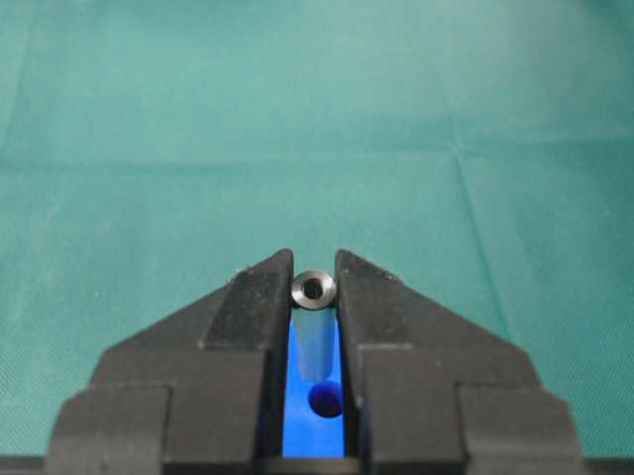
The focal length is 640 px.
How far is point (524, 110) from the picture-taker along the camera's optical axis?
37.3 centimetres

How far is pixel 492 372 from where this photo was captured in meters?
0.09

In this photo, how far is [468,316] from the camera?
0.955 feet

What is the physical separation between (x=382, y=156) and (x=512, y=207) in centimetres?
7.2

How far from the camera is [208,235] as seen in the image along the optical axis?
0.31 metres

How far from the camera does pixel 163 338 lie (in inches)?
3.84

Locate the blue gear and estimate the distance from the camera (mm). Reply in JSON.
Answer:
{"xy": [299, 427], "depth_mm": 213}

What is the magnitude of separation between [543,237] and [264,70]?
18.6 centimetres

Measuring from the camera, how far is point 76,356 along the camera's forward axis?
0.27 m

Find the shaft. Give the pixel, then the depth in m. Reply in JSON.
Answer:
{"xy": [314, 289], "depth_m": 0.148}

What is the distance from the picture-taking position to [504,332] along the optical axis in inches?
11.30

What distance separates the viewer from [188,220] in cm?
31.6

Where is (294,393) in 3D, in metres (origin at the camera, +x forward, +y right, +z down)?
(0.220, -0.006, 0.050)

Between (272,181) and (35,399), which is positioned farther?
(272,181)

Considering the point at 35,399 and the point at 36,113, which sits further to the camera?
the point at 36,113

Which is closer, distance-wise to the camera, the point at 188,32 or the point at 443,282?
the point at 443,282

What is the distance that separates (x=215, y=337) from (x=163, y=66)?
316 millimetres

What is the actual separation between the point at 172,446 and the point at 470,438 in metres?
0.04

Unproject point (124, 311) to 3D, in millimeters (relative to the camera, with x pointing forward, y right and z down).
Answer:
(285, -84, 29)
